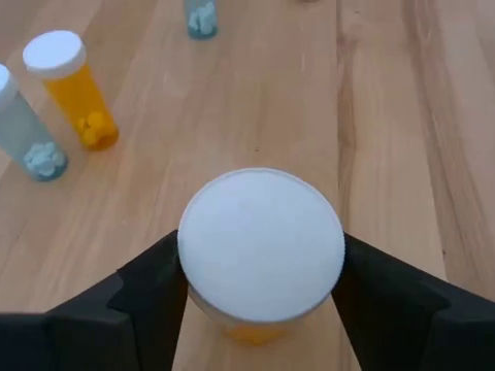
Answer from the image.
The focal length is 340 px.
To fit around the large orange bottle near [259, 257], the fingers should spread 4.4 centimetres.
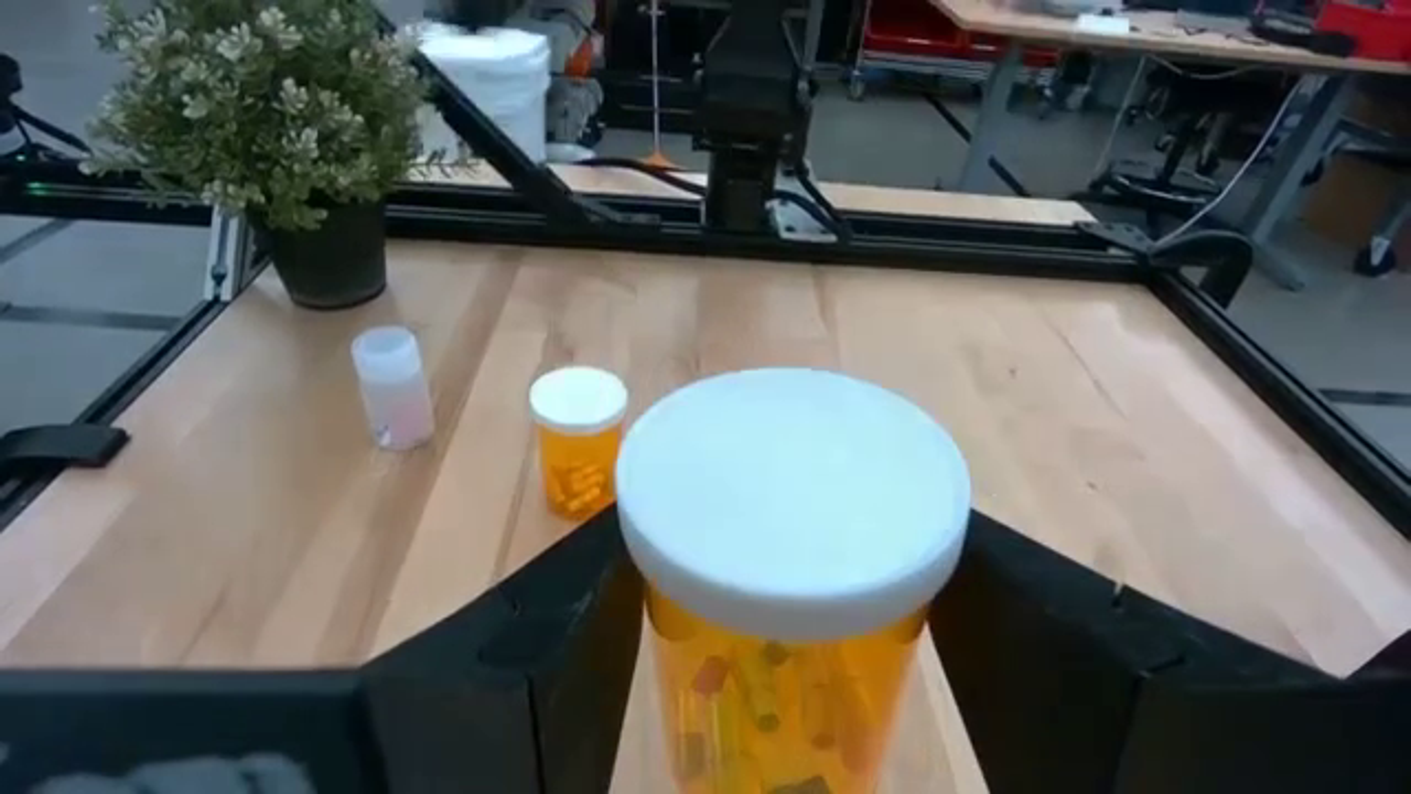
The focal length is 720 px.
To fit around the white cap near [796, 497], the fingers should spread 4.2 centimetres.
